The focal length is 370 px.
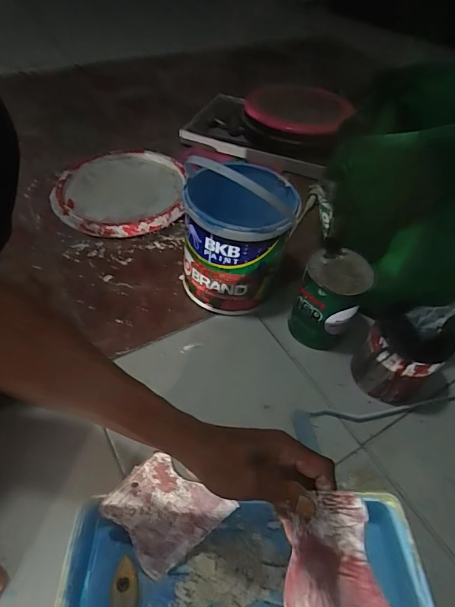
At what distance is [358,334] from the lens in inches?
23.66

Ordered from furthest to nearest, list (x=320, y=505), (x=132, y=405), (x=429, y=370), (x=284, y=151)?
(x=284, y=151)
(x=429, y=370)
(x=132, y=405)
(x=320, y=505)

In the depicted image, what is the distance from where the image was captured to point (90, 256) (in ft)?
2.409

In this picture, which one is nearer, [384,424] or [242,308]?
[384,424]

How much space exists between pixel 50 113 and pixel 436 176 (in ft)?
3.308

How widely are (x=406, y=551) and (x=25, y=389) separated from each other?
41.6 centimetres

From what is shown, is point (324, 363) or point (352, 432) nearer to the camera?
point (352, 432)

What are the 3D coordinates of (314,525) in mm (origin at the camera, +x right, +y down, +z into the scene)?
(73, 186, 314)

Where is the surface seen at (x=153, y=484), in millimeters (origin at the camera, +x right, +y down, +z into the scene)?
(-80, 195, 405)

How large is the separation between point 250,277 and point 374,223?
8.38 inches

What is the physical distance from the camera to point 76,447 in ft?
1.624

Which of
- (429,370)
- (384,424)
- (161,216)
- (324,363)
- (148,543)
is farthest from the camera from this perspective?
(161,216)

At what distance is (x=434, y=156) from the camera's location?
517 millimetres

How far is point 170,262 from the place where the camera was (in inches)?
29.17

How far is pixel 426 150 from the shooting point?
506 millimetres

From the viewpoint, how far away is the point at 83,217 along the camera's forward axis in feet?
2.538

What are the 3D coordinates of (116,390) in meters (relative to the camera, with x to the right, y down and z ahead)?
(-0.103, 0.081, 0.348)

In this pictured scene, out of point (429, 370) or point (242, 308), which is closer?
point (429, 370)

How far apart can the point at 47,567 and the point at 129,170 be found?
80.1cm

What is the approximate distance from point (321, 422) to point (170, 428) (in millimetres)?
289

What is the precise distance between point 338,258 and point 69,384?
411mm

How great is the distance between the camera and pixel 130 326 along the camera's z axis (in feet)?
2.085

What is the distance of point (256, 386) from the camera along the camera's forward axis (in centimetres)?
58.0
